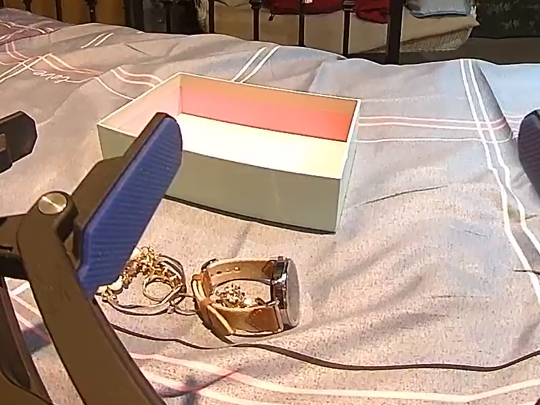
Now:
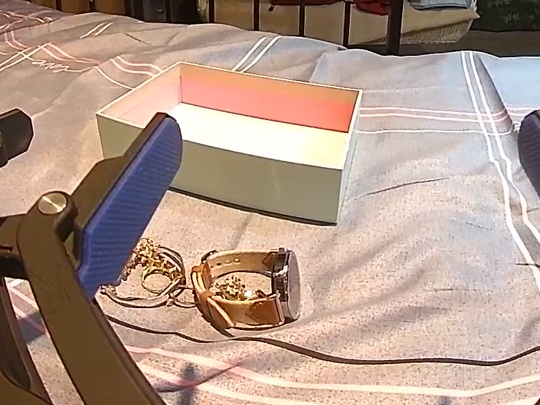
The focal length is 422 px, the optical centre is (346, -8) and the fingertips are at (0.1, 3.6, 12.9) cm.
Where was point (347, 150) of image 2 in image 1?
[345, 159]
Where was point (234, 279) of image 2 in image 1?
[233, 287]
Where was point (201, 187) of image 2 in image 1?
[201, 196]
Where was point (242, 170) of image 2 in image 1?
[241, 180]
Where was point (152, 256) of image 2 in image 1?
[153, 265]
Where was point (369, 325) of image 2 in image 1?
[367, 332]
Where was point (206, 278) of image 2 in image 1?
[207, 286]
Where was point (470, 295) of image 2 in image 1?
[467, 302]
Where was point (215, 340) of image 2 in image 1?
[216, 347]
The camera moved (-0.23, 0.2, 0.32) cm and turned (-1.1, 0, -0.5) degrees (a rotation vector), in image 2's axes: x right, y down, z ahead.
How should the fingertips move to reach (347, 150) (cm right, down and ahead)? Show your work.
In image 1: (345, 159)
Lens distortion: small
With the camera's turn undone = (345, 159) rotated by (1.1, 0, 0.5) degrees = (344, 150)
Disparity in x = 344 − 347 = -3 px, too small to triangulate
Depth ≈ 28.4 cm
Right of the camera ≈ 0.1 cm
Down from the camera ≈ 11.2 cm
Offset = (right, down, depth) − fingertips = (0.1, 11.2, 28.4) − (0.1, 3.6, 12.9) = (0.0, 7.6, 15.5) cm
Between the fingers? no
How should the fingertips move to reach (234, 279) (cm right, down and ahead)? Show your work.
In image 1: (233, 287)
Lens distortion: too large to triangulate
Depth ≈ 18.5 cm
Right of the camera ≈ -6.1 cm
Down from the camera ≈ 15.7 cm
Offset = (right, down, depth) − fingertips = (-6.1, 15.7, 18.5) − (0.1, 3.6, 12.9) = (-6.2, 12.1, 5.6) cm
Between the fingers? no
